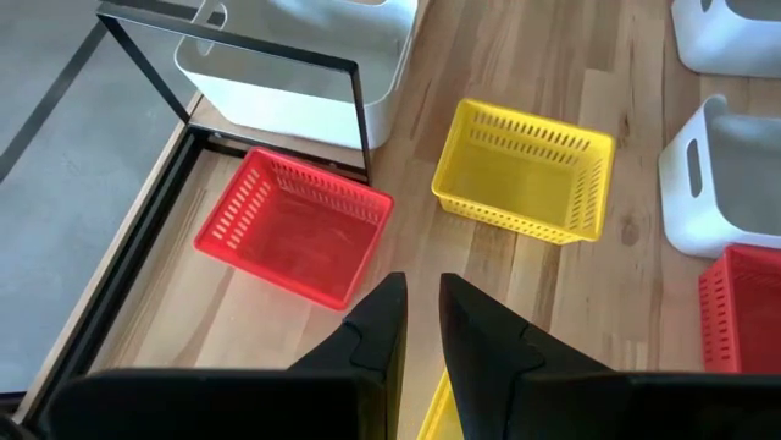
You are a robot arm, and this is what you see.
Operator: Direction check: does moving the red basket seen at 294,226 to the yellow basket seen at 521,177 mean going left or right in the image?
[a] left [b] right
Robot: [b]
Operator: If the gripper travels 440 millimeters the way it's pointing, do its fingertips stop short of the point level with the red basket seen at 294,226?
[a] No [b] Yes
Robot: [a]
